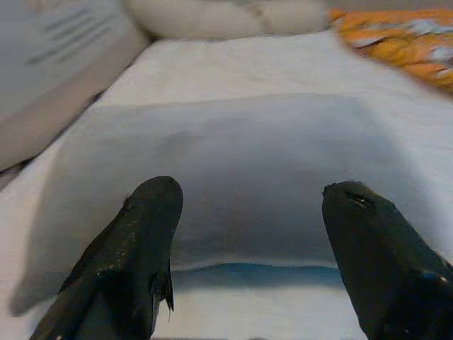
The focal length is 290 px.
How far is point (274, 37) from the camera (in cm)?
99.9
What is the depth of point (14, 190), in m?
0.440
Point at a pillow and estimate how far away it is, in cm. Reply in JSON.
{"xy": [252, 162], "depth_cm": 25.2}
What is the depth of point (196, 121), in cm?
29.1
